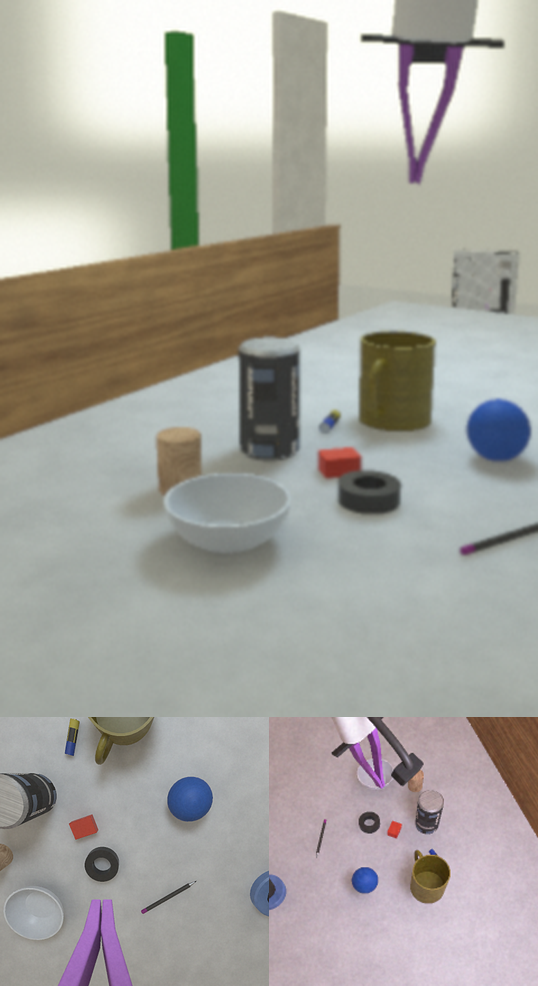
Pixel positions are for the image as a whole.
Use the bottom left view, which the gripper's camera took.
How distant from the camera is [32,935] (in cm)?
44.4

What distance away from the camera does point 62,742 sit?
0.372 metres

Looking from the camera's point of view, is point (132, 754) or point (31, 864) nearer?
point (132, 754)

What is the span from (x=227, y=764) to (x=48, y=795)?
0.922 ft

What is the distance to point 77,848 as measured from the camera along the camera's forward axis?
1.396ft

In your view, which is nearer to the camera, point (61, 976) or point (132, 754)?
point (132, 754)

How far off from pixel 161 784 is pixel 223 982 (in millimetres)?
437

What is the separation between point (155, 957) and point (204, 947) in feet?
0.334

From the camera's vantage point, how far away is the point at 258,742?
375 millimetres

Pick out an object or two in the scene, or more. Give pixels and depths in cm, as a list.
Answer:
- battery (71,736): 35.7 cm
- ball (190,799): 33.6 cm
- block (83,827): 39.2 cm
- bowl (34,912): 46.2 cm
- can (13,798): 27.8 cm
- pen (167,897): 44.9 cm

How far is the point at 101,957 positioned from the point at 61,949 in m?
0.083

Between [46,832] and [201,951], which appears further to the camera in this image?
[201,951]

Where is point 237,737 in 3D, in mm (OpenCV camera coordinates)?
(156, -173, 373)

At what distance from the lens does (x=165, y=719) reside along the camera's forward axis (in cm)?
36.3

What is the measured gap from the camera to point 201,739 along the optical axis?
1.223ft

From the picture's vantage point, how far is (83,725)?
365mm

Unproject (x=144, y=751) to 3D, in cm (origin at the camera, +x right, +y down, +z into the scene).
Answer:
(1.5, -15.7, 37.7)

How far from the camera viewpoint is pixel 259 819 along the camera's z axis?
16.25 inches
